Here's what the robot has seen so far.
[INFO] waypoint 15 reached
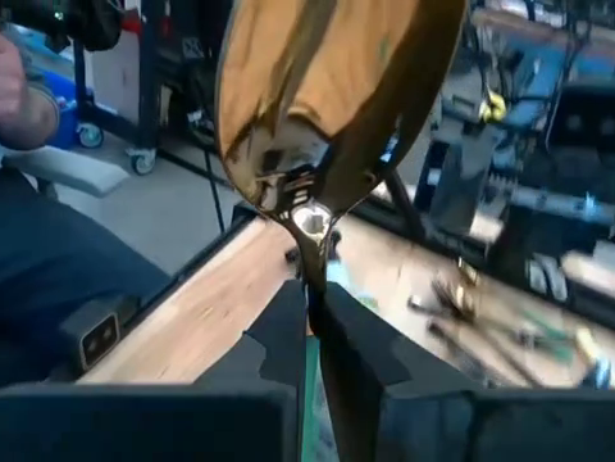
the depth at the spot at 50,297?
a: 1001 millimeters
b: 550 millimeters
b
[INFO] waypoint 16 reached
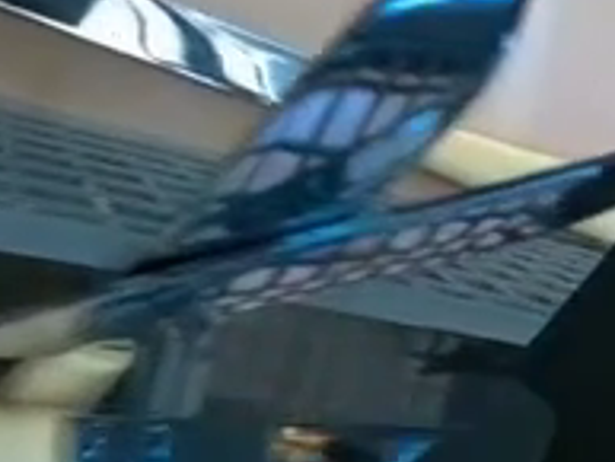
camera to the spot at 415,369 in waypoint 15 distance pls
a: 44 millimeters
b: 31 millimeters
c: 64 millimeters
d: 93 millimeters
c
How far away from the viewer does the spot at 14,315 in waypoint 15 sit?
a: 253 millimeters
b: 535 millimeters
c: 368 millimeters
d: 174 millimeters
b
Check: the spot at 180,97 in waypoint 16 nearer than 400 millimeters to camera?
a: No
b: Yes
b
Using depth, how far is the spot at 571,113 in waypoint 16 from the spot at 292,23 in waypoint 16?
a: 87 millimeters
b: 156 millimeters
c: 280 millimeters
a
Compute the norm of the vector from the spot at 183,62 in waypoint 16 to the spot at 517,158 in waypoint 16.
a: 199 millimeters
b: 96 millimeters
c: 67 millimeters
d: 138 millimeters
b
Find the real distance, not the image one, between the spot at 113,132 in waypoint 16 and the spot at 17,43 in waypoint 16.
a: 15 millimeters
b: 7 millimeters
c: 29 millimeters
c
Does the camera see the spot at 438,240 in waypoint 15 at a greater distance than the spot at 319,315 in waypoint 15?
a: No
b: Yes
b
